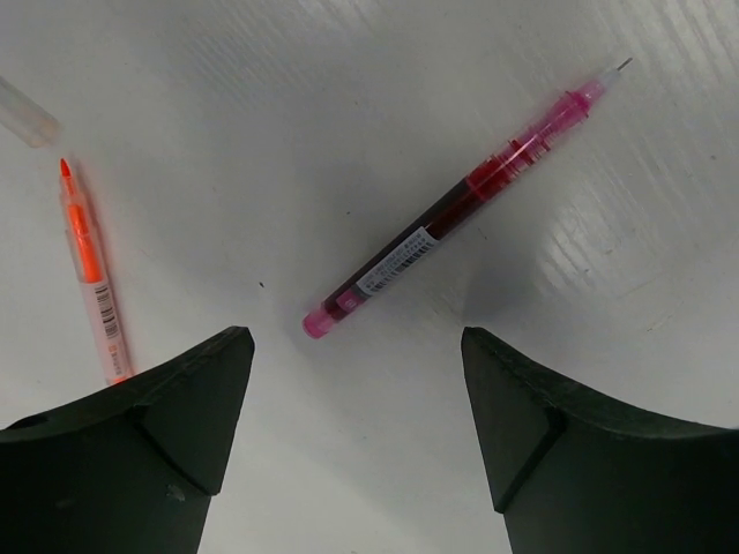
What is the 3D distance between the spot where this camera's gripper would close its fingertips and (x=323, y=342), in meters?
0.03

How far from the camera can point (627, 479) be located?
0.179 feet

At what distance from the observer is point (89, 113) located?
5.58 inches

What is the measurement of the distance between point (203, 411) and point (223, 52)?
0.10 meters

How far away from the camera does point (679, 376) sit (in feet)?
0.49

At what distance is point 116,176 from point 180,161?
0.086 feet

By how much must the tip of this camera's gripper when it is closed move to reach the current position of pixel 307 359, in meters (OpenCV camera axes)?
(-0.020, 0.013, 0.027)

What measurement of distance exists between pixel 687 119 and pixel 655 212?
0.083 ft

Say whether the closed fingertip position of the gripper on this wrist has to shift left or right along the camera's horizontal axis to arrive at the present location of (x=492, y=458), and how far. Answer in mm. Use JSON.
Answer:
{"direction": "right", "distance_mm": 37}

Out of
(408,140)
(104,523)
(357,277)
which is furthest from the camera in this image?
(357,277)

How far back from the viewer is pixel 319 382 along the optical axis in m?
0.18

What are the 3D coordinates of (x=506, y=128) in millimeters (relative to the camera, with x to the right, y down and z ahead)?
(36, -42, 122)

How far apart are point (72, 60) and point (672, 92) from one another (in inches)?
6.61

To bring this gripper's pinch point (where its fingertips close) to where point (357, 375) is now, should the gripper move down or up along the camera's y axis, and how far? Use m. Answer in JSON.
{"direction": "down", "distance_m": 0.020}

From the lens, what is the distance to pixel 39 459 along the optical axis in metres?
0.06

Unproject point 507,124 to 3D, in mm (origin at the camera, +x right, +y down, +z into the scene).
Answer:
(36, -43, 122)

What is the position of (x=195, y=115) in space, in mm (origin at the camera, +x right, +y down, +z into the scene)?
(-54, -51, 136)

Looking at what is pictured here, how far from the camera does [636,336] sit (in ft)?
0.48

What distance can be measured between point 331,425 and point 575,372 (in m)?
0.10

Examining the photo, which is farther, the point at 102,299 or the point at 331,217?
the point at 102,299

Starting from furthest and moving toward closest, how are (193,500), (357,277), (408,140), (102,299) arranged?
(102,299) > (357,277) > (408,140) > (193,500)

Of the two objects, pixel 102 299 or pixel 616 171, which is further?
pixel 102 299

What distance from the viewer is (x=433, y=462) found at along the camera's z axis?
0.19 meters

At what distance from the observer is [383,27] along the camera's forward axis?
0.12m

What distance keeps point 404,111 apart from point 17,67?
12.1 centimetres

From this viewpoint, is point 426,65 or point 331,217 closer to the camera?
point 426,65

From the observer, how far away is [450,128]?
4.92 inches
